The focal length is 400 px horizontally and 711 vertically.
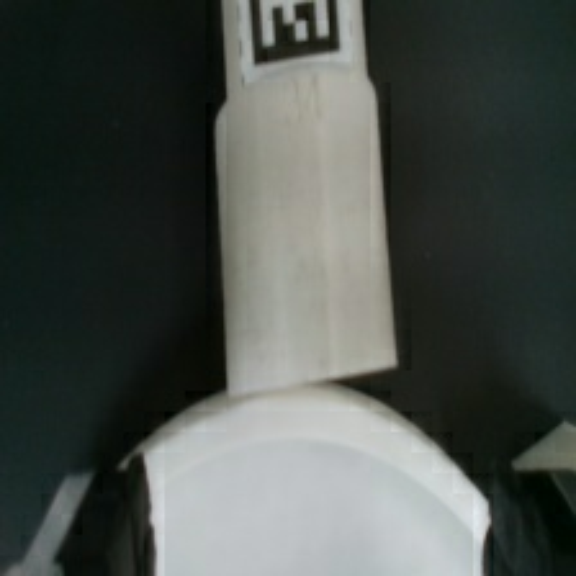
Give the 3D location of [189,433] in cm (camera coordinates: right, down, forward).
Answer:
(-2.8, 2.3, 11.0)

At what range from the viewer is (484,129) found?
13.0 cm

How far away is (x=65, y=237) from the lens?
4.83 inches

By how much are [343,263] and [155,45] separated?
0.074 metres

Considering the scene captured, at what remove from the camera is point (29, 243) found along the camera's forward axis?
0.122 meters

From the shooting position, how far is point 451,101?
129 millimetres

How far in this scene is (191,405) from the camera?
0.126 meters

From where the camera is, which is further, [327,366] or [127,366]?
[127,366]

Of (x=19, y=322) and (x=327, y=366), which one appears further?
(x=19, y=322)

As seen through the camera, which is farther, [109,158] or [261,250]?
[109,158]

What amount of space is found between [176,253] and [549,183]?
120 millimetres

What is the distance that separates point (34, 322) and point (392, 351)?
0.105m

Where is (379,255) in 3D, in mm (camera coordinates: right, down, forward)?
(19, -3, 91)

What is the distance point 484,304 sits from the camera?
0.432ft

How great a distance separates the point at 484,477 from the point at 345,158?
8.5cm

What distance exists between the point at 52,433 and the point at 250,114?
87mm

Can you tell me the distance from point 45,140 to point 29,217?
1.4cm

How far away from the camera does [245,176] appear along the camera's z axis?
0.289 ft

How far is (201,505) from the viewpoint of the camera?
12.1 centimetres

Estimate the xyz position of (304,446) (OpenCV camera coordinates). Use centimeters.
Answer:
(0.4, 2.7, 12.1)

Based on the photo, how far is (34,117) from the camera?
4.76 inches
